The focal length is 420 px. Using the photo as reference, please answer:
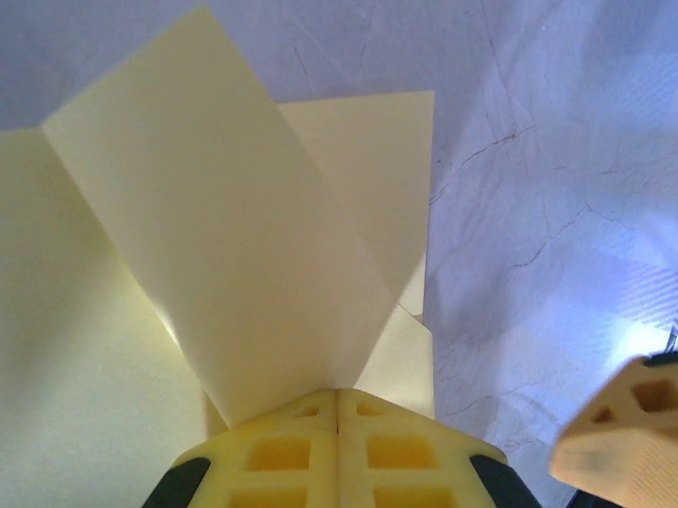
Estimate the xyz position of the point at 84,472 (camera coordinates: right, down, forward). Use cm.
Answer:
(-3.6, 3.1, 6.0)

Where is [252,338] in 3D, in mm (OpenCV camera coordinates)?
(-14, 14, 72)

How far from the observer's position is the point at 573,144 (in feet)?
0.497

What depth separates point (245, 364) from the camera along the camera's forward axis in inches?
2.85

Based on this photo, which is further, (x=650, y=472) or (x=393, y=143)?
(x=650, y=472)

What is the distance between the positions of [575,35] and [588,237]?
0.096m

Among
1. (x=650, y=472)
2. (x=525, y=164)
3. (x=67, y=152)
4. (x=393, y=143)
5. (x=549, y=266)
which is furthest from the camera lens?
(x=549, y=266)

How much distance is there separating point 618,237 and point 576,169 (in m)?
0.095

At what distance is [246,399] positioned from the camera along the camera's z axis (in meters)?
0.075

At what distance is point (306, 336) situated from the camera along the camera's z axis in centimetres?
8.0

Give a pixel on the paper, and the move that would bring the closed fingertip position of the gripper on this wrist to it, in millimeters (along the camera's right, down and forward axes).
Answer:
(212, 254), offset (-19, -35, -30)

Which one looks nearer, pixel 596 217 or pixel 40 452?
pixel 40 452

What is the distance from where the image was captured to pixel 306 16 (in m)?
0.065

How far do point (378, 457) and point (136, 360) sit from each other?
4.4cm

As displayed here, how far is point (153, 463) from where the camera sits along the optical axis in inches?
2.63

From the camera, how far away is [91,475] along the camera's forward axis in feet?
0.198

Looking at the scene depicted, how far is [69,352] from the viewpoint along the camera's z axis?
0.054 m

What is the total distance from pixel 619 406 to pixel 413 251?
0.071 metres
